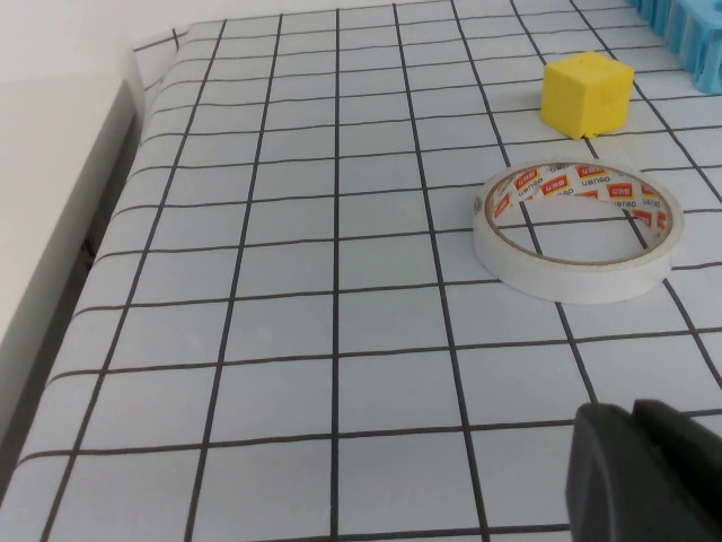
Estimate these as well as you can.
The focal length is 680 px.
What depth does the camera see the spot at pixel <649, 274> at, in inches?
12.3

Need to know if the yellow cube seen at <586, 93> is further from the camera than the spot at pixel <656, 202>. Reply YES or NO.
YES

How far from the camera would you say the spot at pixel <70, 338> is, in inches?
12.8

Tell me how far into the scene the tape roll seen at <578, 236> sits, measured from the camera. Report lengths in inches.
14.0

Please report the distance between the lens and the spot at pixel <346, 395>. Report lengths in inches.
11.2

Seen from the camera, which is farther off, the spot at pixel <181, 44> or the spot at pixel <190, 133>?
spot at pixel <181, 44>

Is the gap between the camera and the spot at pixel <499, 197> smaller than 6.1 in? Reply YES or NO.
NO

